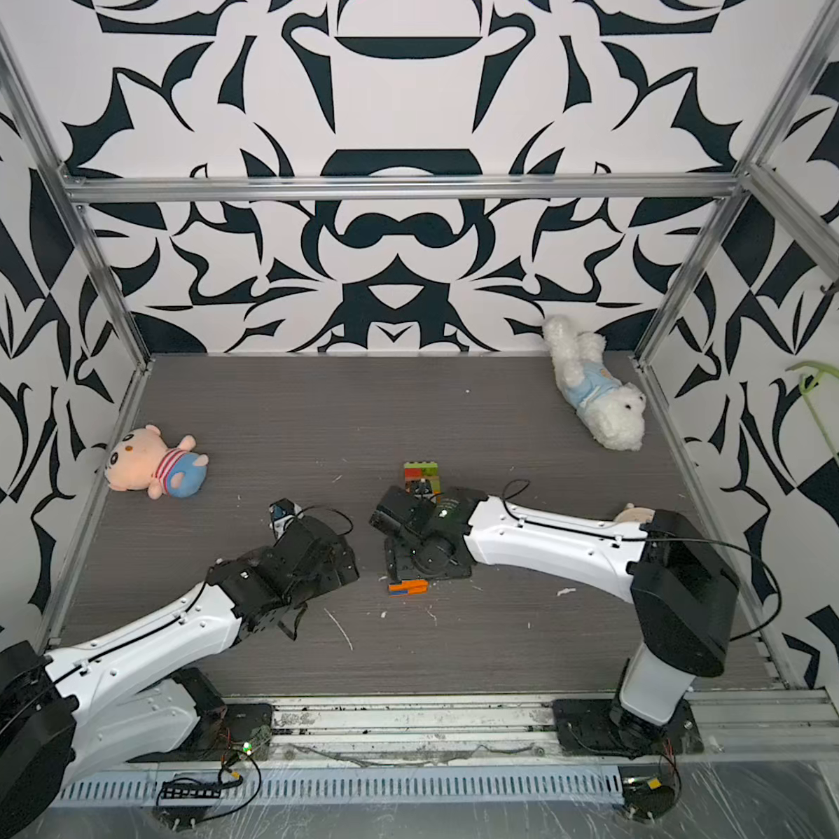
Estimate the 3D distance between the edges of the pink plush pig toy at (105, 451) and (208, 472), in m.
0.19
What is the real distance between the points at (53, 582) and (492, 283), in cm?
101.3
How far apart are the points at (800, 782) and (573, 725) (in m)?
0.30
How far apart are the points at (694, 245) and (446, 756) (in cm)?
101.8
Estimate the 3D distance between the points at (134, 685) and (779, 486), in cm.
97.7
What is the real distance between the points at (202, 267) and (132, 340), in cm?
25.4
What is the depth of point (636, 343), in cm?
126.6
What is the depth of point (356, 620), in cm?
86.0
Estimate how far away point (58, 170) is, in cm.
90.6
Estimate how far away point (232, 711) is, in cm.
76.0
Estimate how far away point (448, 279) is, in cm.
113.1
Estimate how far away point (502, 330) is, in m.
1.23
